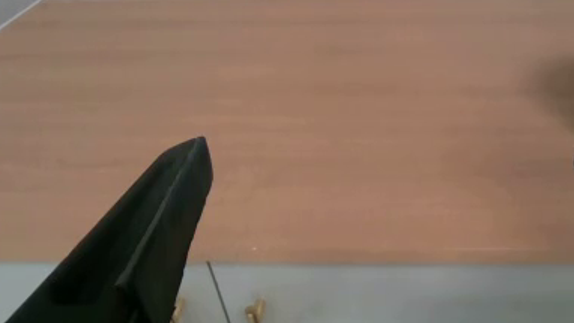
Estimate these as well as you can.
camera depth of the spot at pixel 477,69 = 61.4cm
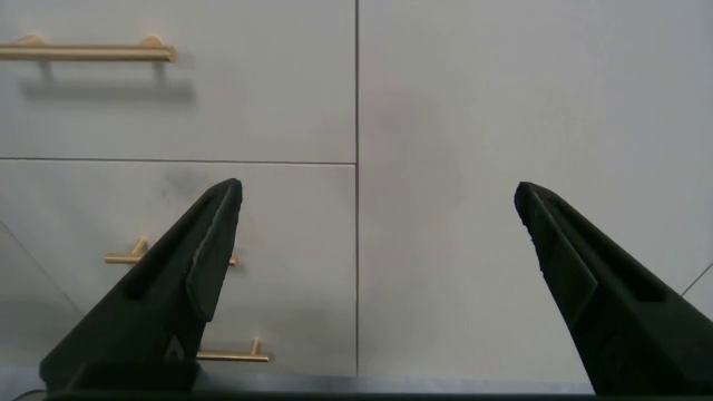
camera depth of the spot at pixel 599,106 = 33.1cm
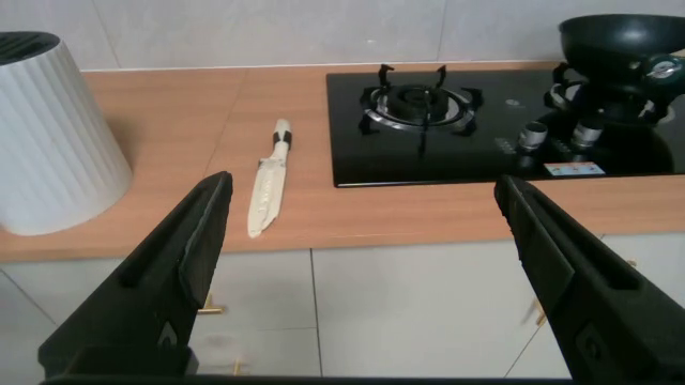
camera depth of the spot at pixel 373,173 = 51.8cm
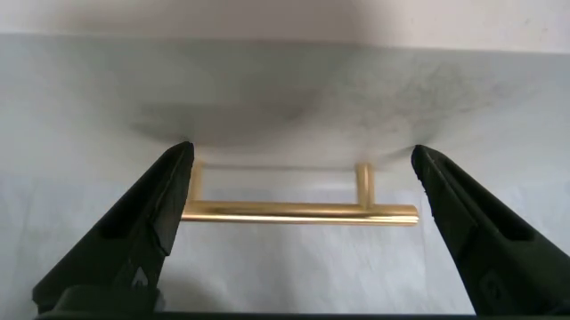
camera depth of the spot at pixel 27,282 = 55.4cm
